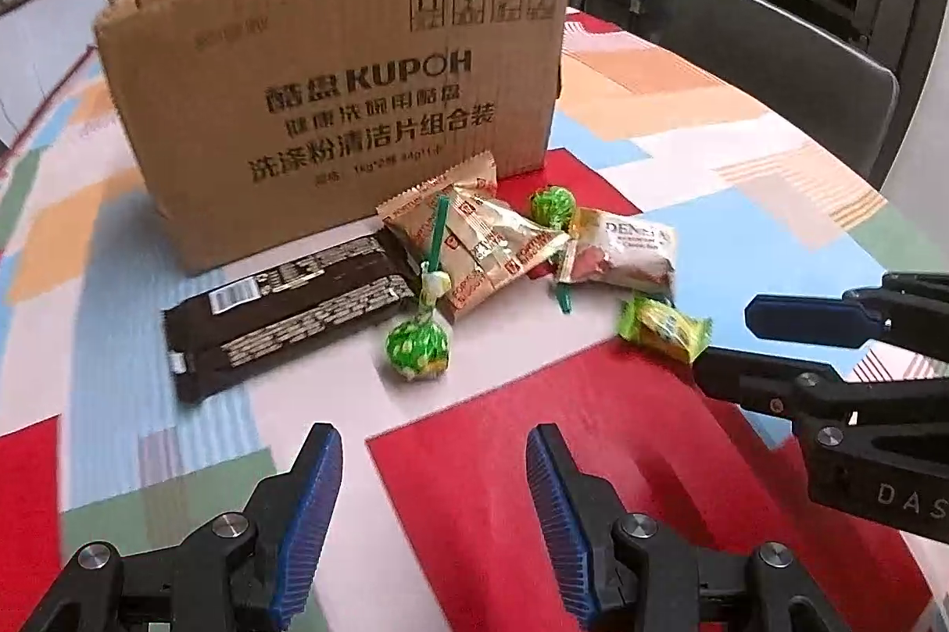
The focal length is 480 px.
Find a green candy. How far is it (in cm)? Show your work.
Location: (420, 340)
Endpoints: (386, 353), (448, 343)
Size in pixels = sqrt((448 - 386)**2 + (353 - 343)**2) = 63 px
Physical size ~ 2.4 cm
Depth = focal length * physical size / size in pixels = 480 * 2.4 / 63 = 18.3 cm
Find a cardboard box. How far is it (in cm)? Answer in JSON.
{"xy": [289, 87], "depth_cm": 18.8}
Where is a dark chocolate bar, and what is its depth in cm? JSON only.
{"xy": [237, 330], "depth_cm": 19.7}
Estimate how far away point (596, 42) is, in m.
0.497
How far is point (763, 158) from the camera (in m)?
0.323
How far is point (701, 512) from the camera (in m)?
0.151
